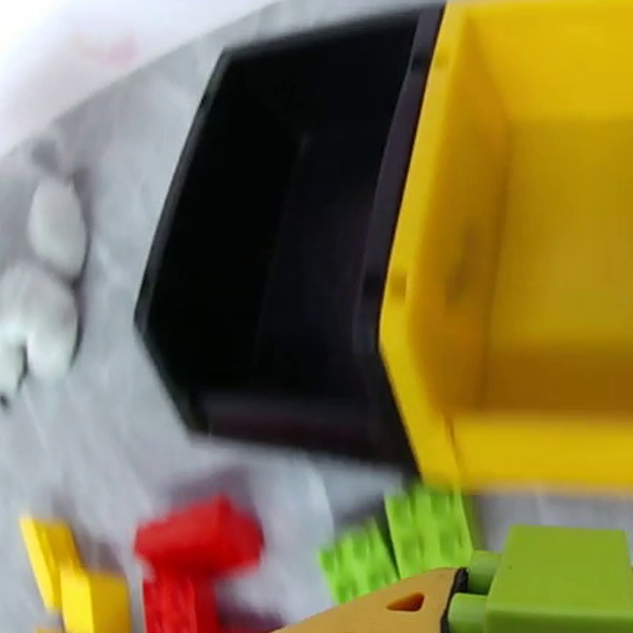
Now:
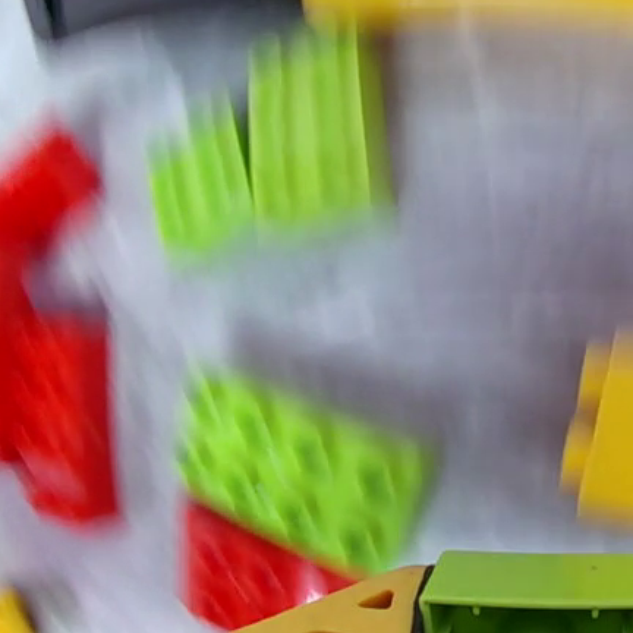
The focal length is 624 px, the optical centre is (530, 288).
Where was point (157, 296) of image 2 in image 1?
hidden
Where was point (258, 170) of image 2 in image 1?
[403, 575]
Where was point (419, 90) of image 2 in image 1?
[501, 511]
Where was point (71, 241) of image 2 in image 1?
[240, 571]
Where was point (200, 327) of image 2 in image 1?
out of view
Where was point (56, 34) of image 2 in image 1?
[205, 431]
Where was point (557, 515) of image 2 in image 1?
out of view
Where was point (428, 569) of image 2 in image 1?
on the gripper
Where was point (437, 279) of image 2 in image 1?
out of view
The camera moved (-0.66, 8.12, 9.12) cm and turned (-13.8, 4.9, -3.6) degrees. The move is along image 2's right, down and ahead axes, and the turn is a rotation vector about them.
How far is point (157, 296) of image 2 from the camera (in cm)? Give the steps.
Match in image 1: hidden, so can't triangulate
Estimated depth ≈ 16.1 cm
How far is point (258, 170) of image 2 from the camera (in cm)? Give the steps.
Match in image 1: (403, 575)
Lens distortion: too large to triangulate
Estimated depth ≈ 13.9 cm
